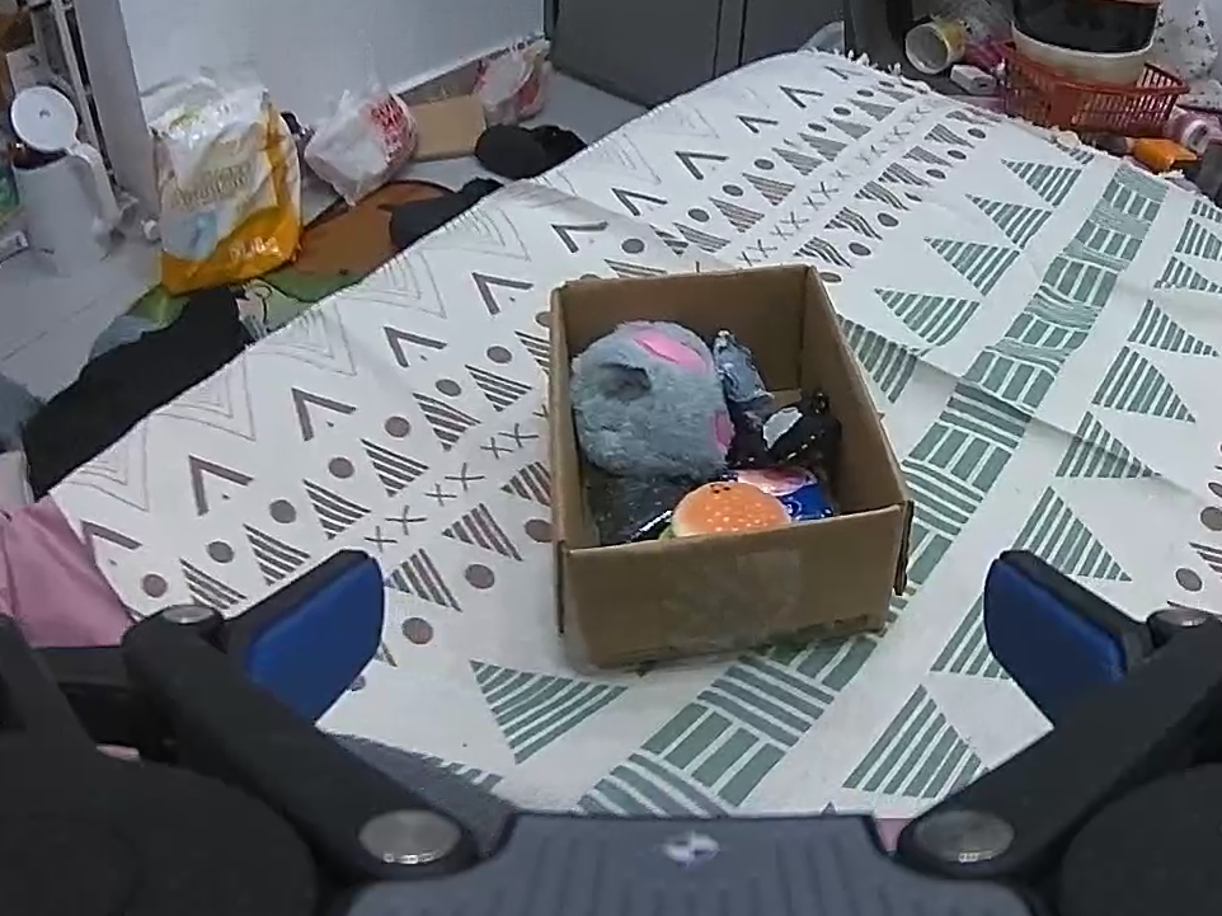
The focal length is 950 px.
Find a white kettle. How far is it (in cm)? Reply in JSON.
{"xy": [65, 188], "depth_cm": 125.6}
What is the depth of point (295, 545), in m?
0.495
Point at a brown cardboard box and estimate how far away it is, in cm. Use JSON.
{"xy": [644, 601], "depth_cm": 40.5}
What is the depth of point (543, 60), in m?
1.803
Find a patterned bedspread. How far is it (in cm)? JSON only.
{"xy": [1110, 377], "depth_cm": 60.0}
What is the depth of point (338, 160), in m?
1.489
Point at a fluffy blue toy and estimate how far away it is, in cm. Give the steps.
Position in the image: (644, 384)
Edge pixels: (652, 323), (652, 477)
Size in the image = 477 - 323 = 154 px
Physical size ≈ 8.5 cm
Depth = focal length × physical size / size in the image = 950 × 8.5 / 154 = 52.4 cm
